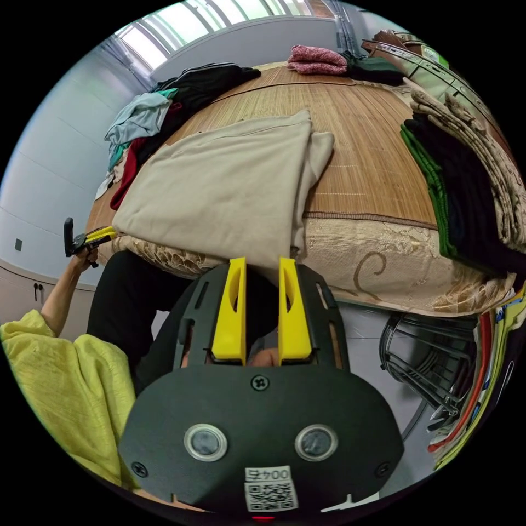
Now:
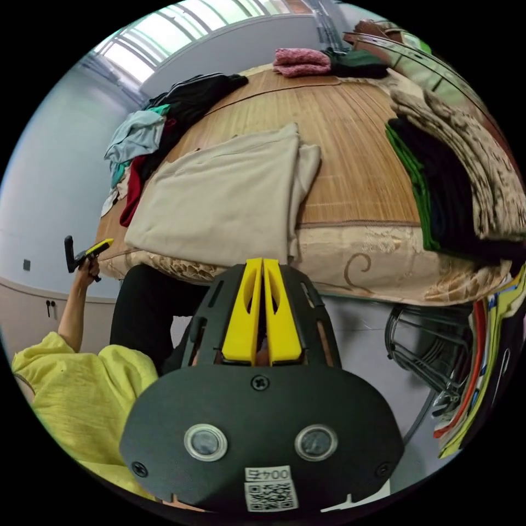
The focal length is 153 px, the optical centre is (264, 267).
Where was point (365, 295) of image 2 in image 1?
[371, 302]
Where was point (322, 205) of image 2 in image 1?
[334, 194]
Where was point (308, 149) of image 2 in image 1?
[321, 136]
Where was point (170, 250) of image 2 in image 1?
[154, 235]
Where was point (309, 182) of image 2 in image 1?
[320, 168]
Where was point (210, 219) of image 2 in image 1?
[203, 200]
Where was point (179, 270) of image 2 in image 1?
[164, 260]
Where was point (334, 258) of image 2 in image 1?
[345, 256]
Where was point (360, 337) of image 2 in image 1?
[353, 346]
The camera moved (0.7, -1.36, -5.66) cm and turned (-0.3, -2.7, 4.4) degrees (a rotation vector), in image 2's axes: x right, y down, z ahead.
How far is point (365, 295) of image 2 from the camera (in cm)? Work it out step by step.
Match in image 1: (371, 302)
Lens distortion: too large to triangulate
Depth ≈ 36.0 cm
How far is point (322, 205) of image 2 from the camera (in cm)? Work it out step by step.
Match in image 1: (334, 194)
Lens distortion: too large to triangulate
Depth ≈ 29.8 cm
